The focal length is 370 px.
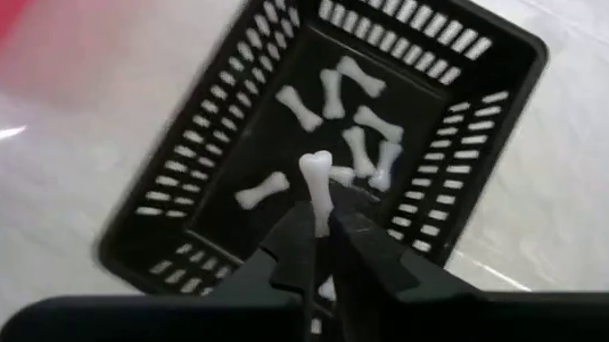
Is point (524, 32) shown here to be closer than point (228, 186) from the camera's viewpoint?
Yes

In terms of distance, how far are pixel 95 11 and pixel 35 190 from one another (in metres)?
0.10

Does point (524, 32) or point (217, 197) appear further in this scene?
point (217, 197)

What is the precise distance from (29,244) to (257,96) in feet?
0.45

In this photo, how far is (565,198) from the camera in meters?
0.19

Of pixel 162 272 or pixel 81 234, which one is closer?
pixel 162 272

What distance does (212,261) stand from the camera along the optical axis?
171 mm

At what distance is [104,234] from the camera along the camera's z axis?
0.13 meters

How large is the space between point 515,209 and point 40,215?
9.47 inches

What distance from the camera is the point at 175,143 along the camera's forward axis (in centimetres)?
13.8

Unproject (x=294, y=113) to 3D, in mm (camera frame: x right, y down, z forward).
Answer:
(-5, -29, 186)

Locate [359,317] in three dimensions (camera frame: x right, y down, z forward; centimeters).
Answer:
(1.1, 3.0, 7.8)

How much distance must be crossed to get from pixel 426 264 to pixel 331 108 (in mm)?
127

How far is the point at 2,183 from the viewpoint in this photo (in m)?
0.18

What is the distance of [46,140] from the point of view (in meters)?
0.19

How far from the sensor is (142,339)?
3.6 centimetres

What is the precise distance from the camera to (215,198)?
0.18 m
